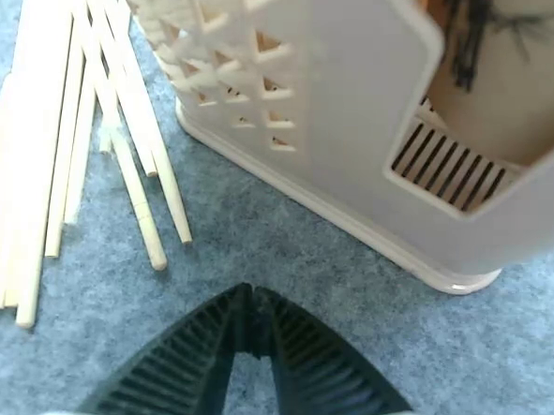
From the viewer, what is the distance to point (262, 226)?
0.165 m

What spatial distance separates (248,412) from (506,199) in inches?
4.20

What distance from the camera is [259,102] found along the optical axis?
12.1 cm

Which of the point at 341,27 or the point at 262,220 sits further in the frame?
the point at 262,220

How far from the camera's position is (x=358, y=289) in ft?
0.510

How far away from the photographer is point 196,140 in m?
0.179

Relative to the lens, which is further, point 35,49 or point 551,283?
point 35,49

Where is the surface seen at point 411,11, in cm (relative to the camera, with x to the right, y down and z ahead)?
(1.9, -2.8, 6.2)

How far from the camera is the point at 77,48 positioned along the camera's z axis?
19.3 centimetres

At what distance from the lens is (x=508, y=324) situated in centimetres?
15.0

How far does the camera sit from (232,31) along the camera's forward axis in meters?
0.097

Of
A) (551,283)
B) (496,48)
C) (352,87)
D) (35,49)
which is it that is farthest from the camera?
(35,49)

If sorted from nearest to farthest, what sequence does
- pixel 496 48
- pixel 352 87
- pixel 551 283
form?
pixel 496 48
pixel 352 87
pixel 551 283

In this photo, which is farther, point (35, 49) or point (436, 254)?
point (35, 49)

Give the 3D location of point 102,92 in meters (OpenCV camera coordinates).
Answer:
(-0.075, -0.049, 0.183)

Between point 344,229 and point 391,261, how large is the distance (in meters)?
0.021

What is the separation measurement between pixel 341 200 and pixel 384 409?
82 millimetres

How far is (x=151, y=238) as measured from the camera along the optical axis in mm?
160

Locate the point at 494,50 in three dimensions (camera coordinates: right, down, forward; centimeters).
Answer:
(3.4, -2.5, 6.7)

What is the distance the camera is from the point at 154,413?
78 millimetres

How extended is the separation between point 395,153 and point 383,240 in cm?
6.2

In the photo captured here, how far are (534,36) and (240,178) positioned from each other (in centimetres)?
12.4

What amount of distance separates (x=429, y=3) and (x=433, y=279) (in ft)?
0.344
